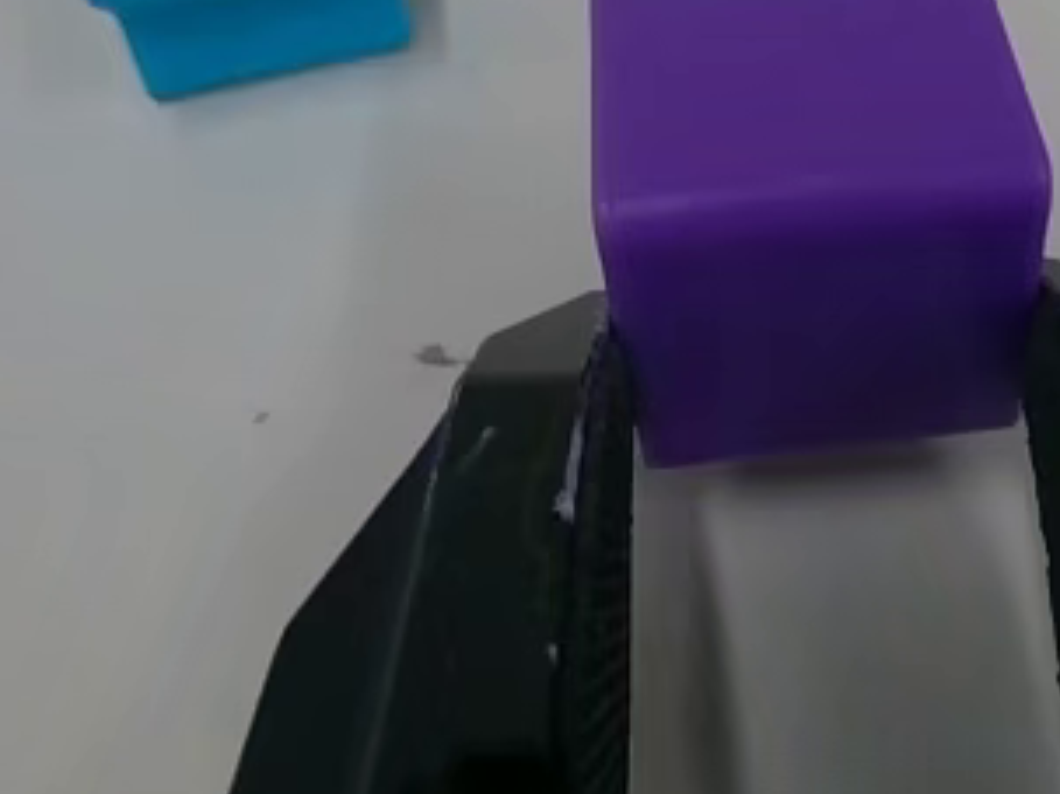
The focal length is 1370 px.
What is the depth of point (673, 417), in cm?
10.0
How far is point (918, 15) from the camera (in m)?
0.10
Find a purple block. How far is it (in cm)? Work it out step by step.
Location: (813, 187)
Endpoints: (597, 215), (1050, 175)
Size in pixels = sqrt((1050 - 597)^2 + (215 - 175)^2) = 455 px
Real size ≈ 2.9 cm
Distance from the camera = focal length * real size / size in pixels = 1370 * 2.9 / 455 = 8.7 cm
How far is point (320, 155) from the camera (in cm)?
15.2
